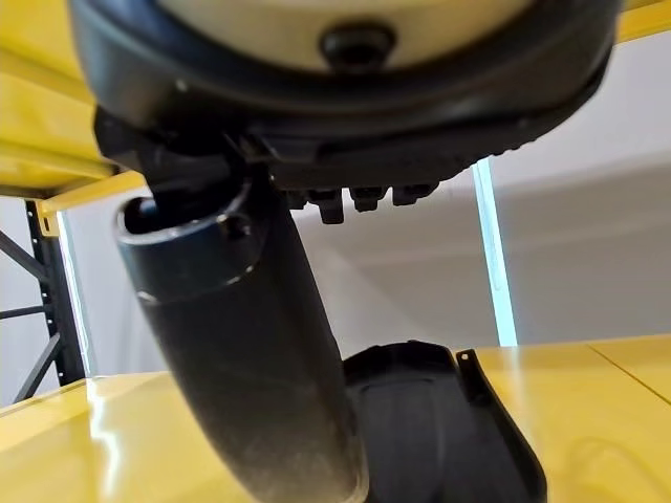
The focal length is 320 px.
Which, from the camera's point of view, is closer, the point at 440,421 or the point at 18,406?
the point at 440,421

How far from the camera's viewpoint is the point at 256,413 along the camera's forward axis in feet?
0.25

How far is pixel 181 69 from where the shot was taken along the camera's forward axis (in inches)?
1.99

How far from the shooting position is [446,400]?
0.872 feet

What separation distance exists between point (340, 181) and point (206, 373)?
55 mm

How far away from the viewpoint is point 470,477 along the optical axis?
0.614 feet

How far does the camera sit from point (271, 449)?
0.266ft

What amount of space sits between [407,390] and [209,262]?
0.29 metres

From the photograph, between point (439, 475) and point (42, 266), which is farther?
point (42, 266)

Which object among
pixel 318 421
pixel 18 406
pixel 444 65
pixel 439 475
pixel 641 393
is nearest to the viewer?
pixel 444 65

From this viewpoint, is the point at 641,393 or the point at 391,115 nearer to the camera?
the point at 391,115

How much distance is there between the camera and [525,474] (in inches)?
7.67

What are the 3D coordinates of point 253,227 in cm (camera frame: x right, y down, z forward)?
(-1.6, -0.7, 6.4)

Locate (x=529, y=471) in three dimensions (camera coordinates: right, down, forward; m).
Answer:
(0.123, 0.131, 0.198)

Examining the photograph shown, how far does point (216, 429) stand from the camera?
0.08 meters

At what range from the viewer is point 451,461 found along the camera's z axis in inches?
7.88

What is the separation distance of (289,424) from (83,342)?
943 millimetres

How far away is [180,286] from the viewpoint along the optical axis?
0.06 m

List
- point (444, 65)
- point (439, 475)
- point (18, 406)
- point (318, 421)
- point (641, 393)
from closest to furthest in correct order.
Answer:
point (444, 65) → point (318, 421) → point (439, 475) → point (641, 393) → point (18, 406)

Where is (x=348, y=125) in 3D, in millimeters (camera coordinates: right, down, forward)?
(3, -25, 59)

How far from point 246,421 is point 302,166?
0.06 meters

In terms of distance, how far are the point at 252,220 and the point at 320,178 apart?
0.068 ft
